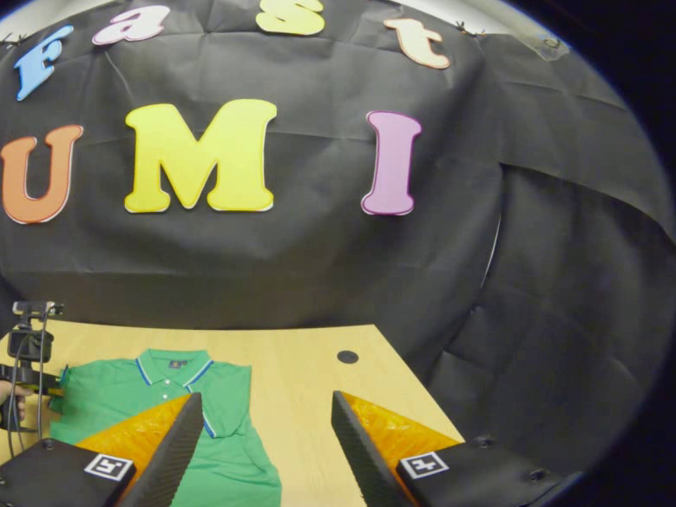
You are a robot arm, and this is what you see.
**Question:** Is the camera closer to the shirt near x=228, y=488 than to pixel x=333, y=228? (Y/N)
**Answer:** Y

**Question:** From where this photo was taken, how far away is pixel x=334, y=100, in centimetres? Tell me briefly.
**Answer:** From where the picture was taken, pixel x=334, y=100 is about 61.9 centimetres away.

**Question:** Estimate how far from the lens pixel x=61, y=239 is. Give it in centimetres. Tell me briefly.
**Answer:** Pixel x=61, y=239 has a depth from the camera of 44.1 centimetres.

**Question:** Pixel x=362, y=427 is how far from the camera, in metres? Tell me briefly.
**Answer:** The depth of pixel x=362, y=427 is 0.100 metres.

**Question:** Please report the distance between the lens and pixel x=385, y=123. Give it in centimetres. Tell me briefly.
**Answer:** In this image, the depth of pixel x=385, y=123 is roughly 66.3 centimetres.

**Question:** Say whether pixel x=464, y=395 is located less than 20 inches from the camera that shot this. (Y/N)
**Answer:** N

